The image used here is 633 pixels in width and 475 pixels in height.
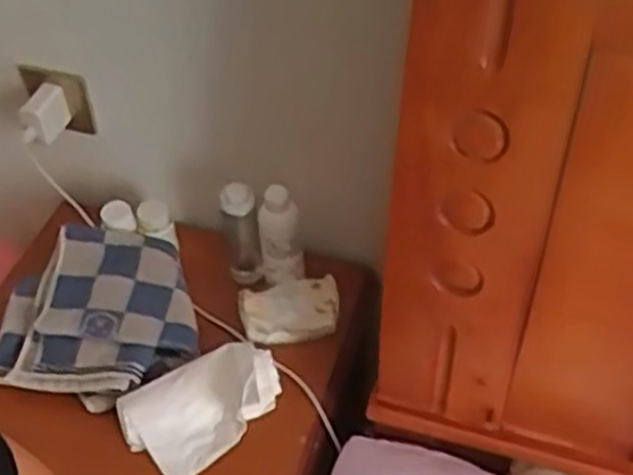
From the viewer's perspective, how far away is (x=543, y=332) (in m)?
0.77

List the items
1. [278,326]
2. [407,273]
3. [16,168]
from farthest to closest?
[16,168] > [278,326] > [407,273]

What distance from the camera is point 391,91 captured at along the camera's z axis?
853 mm

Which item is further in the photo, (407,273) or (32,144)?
(32,144)

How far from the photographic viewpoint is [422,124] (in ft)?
2.09

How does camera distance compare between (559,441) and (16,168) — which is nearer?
(559,441)

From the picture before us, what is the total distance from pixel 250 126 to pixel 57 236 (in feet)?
0.93

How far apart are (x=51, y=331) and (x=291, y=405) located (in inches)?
11.12

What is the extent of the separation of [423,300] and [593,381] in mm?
183

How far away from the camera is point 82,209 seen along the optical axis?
1003 mm

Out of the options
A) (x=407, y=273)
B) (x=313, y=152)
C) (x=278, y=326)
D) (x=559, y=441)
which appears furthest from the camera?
(x=313, y=152)

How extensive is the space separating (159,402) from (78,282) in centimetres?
18.3

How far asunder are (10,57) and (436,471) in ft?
2.18

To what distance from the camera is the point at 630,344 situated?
74.5cm

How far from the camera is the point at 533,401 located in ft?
2.57

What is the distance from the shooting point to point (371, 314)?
47.48 inches

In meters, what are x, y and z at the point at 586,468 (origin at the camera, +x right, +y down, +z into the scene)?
(0.248, 0.212, 0.786)

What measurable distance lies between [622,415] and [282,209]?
38.9 cm

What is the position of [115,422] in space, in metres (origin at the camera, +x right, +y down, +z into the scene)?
(-0.212, 0.195, 0.882)

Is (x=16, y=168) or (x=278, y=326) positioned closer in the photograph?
(x=278, y=326)

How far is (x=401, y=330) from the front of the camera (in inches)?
29.65

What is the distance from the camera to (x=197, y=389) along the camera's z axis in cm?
88.5

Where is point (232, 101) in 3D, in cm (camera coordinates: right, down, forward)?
(-10.8, -17.5, 108.4)
